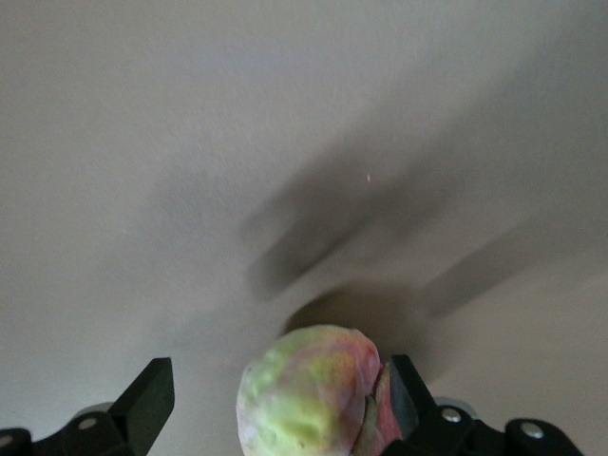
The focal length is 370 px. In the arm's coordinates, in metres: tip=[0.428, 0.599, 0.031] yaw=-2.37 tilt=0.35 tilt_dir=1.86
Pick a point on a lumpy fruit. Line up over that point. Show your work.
Lumpy fruit: pixel (309, 393)
Going straight down, the gripper lands at: (282, 363)
Offset right in the picture ~ 0.015 m
Offset up in the picture ~ 0.010 m (measured parallel to the ground, though from here the point appears below the landing spot)
Picture right, in the arm's axes = (cos(yaw), sin(yaw)) = (cos(-2.37), sin(-2.37)) = (-0.717, -0.697)
Picture up, in the arm's axes = (-sin(yaw), cos(yaw)) = (0.697, -0.717)
Move = offset right * picture right + offset up * picture up = 0.015 * (-0.717, -0.697) + 0.010 * (0.697, -0.717) = (-0.004, -0.018) m
Target = tip + move = (0.428, 0.599) + (-0.004, -0.018) = (0.424, 0.581) m
Distance to move = sqrt((-0.004)**2 + (-0.018)**2) = 0.018 m
Lined up before the move (within 0.02 m)? 0.018 < 0.02, so yes
